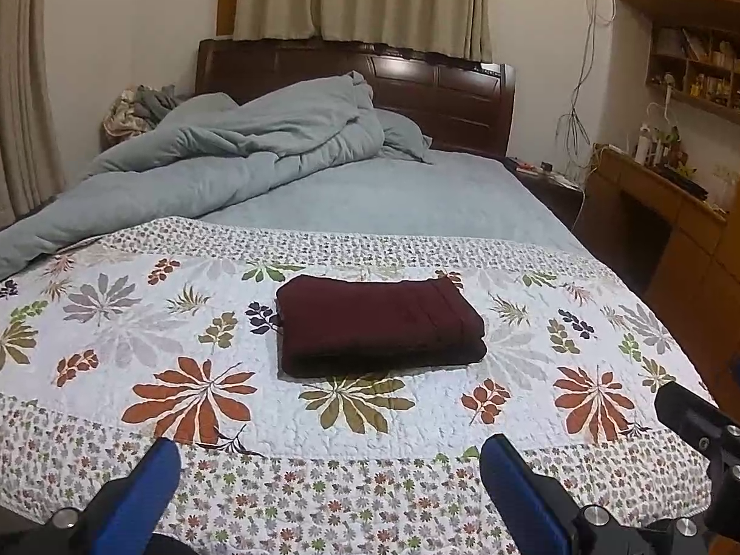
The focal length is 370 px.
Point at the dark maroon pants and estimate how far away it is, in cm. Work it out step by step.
Pixel: (379, 323)
Edge pixels: (277, 327), (481, 317)
Apparent span = √((481 - 277)² + (327 - 317)²) = 204 px
Actual span ≈ 32.0 cm
Depth = focal length × actual span / apparent span = 370 × 32.0 / 204 = 58.0 cm
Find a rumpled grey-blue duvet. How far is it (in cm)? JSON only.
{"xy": [221, 161], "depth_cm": 108.1}
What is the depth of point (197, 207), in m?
0.952
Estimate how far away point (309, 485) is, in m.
0.397
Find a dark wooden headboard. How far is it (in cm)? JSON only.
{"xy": [440, 95], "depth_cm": 170.9}
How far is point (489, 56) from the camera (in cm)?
152.1
